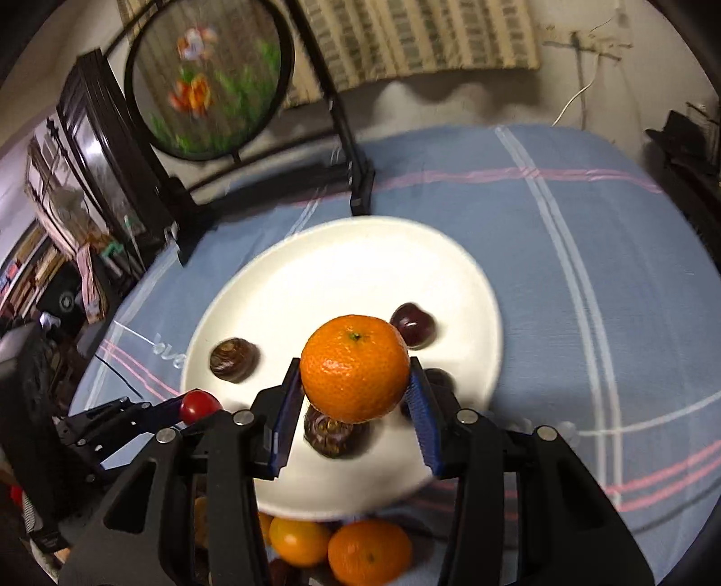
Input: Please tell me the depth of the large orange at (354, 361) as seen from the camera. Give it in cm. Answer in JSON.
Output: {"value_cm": 9.7}
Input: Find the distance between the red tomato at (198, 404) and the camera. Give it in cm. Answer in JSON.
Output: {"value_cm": 15.2}
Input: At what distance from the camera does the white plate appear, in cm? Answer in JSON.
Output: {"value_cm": 25.8}
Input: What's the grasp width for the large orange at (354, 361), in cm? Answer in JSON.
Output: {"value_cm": 4.3}
